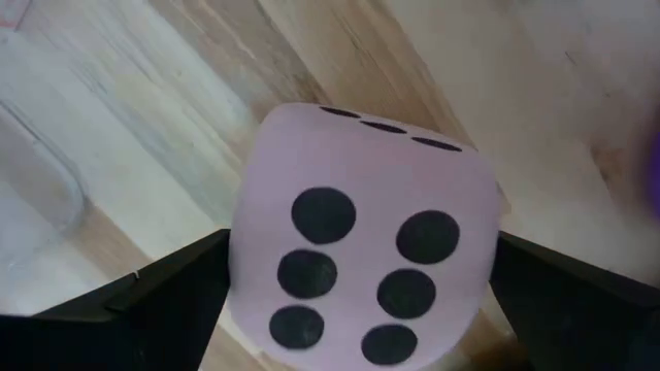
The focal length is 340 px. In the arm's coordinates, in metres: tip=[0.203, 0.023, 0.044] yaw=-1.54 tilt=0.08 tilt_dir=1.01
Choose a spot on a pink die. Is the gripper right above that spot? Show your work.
Pink die: pixel (366, 237)
Spot straight below the gripper: (363, 246)
Offset right in the image ≈ 0.000 m
Offset up in the image ≈ 0.012 m
Image right, in the arm's axes = (cos(yaw), sin(yaw)) = (cos(-1.54), sin(-1.54)) = (0.031, -1.000)
Image up, in the arm's axes = (-sin(yaw), cos(yaw)) = (1.000, 0.031)
Move = offset right × image right + offset up × image up = 0.000 × (0.031, -1.000) + 0.012 × (1.000, 0.031) = (0.012, 0.000) m
Goal = tip + move = (0.203, 0.023) + (0.012, 0.000) = (0.215, 0.023) m
Distance to move = √(0.012² + 0.000²) = 0.012 m
Lined up (within 0.02 m)? 0.012 < 0.02, so yes
